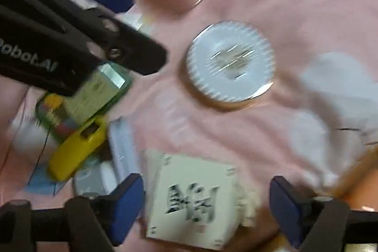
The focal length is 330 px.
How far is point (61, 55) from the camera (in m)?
0.10
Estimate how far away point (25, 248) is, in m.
0.06
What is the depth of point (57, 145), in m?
0.24
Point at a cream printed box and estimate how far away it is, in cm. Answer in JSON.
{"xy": [189, 198], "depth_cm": 23.3}
